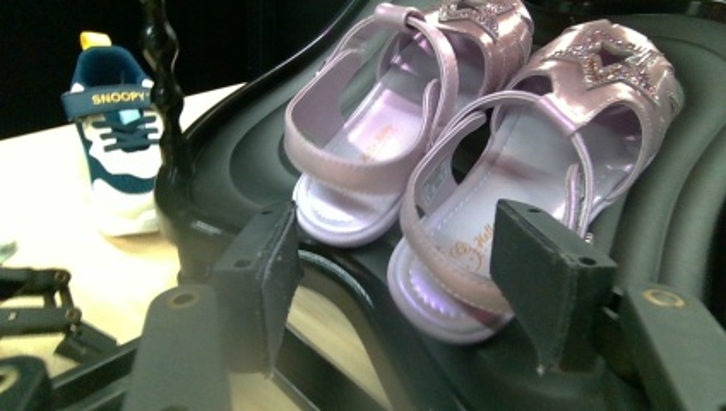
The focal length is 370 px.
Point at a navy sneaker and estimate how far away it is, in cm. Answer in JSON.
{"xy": [107, 100], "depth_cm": 30.7}
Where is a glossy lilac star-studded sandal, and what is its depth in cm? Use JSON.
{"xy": [586, 107], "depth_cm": 15.1}
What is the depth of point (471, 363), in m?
0.133
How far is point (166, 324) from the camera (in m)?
0.061
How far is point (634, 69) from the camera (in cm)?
16.2
